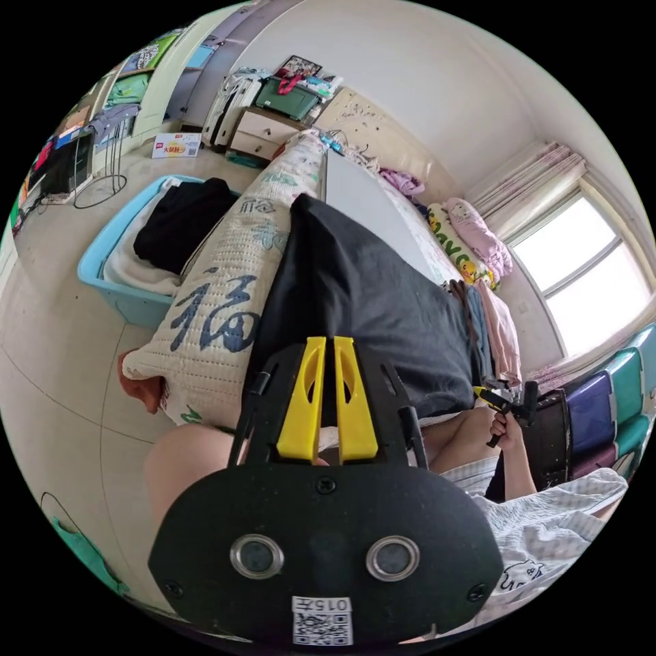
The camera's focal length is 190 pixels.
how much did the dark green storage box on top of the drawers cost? Can't tell, the photo doesn't show what it cost.
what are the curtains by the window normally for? They're normally used to block light and give privacy.
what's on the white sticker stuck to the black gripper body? It has a QR code with a short printed label above it.
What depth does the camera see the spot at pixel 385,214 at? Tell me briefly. In this image, the depth of the spot at pixel 385,214 is roughly 70 cm.
